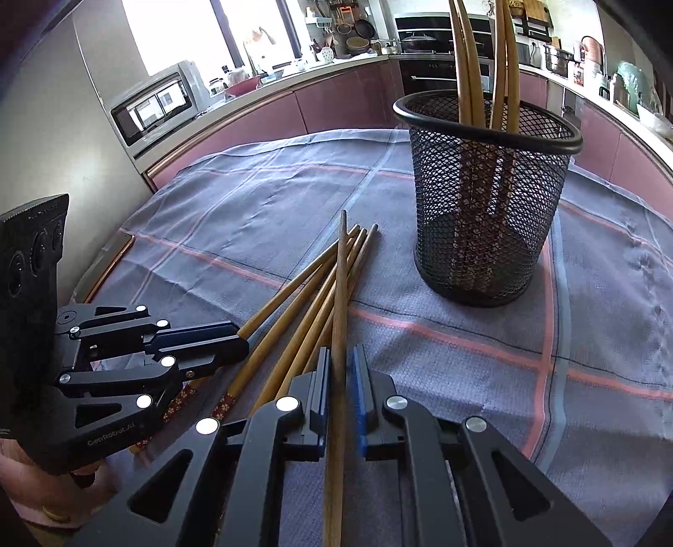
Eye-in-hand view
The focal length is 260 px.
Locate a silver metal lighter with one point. I can't find the silver metal lighter in this picture.
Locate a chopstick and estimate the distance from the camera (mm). x=340, y=286, 145 mm
